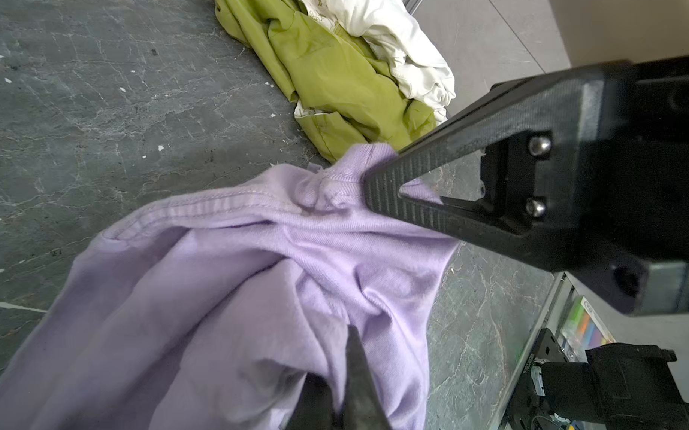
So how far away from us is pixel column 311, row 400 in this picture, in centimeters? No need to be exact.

Approx. 7 cm

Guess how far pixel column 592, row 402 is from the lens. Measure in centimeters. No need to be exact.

Approx. 32 cm

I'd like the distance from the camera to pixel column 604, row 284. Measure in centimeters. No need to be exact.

Approx. 8 cm

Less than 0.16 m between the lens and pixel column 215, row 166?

No

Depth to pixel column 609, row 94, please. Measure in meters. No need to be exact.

Approx. 0.08 m

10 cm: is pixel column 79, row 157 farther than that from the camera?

Yes

